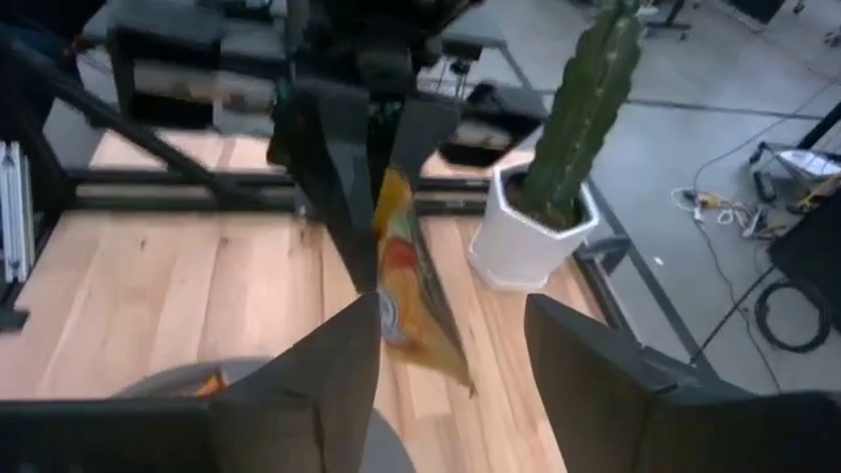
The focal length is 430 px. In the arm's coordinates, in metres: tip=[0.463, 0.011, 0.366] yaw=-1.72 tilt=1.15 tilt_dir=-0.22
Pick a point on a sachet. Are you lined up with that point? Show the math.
Sachet: pixel (411, 283)
Where the gripper would land if lowered vertically: below the image
Gap right in the image ~ -0.009 m
Gap up in the image ~ 0.025 m
Image right, in the arm's axes = (cos(yaw), sin(yaw)) = (cos(-1.72), sin(-1.72)) = (-0.149, -0.989)
Image up, in the arm's axes = (-sin(yaw), cos(yaw)) = (0.989, -0.149)
Move = gap right * image right + gap up * image up = -0.009 * (-0.149, -0.989) + 0.025 * (0.989, -0.149) = (0.026, 0.005) m
Goal = tip + move = (0.463, 0.011) + (0.026, 0.005) = (0.489, 0.016) m
Distance to move = sqrt(0.026**2 + 0.005**2) = 0.026 m
Lined up (within 0.02 m)? 0.026 >= 0.02, so no
